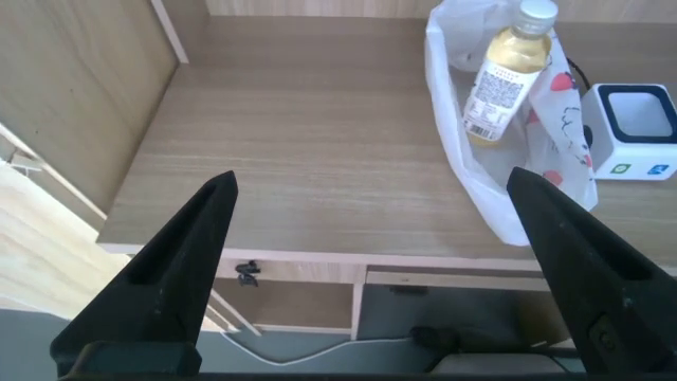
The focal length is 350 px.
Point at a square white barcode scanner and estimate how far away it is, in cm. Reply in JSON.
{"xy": [628, 110], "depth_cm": 44.6}
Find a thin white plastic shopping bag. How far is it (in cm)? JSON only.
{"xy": [544, 147], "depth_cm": 45.4}
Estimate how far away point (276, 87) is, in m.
0.56
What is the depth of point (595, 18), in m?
0.66
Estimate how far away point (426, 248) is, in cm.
41.0
